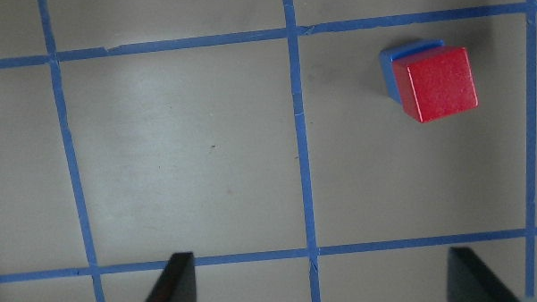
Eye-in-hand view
> How far apart are the fingertips and the blue block located at (390, 54)?
[A] 61.6 cm
[B] 25.3 cm
[C] 96.1 cm
[D] 39.5 cm
B
> how much do we shift the wrist sideways to center the fingers on the red block located at (433, 78)
[A] 10.3 cm to the left
[B] 10.3 cm to the right
B
> I want to know how far the red block located at (433, 78) is from the camera.
[A] 32.9 cm
[B] 49.3 cm
A
> Quick one: in the hand's frame, is the red block located at (433, 78) up or down from the tool line, and how far?
[A] 6.3 cm up
[B] 6.3 cm down
A
